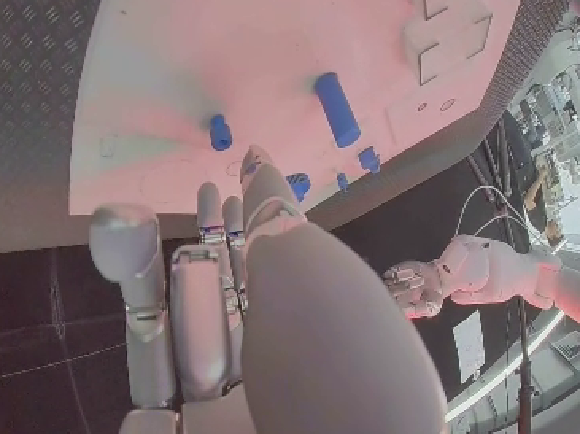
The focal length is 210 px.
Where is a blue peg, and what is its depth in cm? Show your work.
Location: (337, 110)
Endpoints: (322, 75), (350, 143)
Apparent size = √((350 − 322)² + (143 − 75)²) = 74 px
Real size ≈ 4.1 cm
Distance = focal length × real size / apparent size = 210 × 4.1 / 74 = 11.6 cm
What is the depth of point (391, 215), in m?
0.90
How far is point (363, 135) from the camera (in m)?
0.23
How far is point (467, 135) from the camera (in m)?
0.36
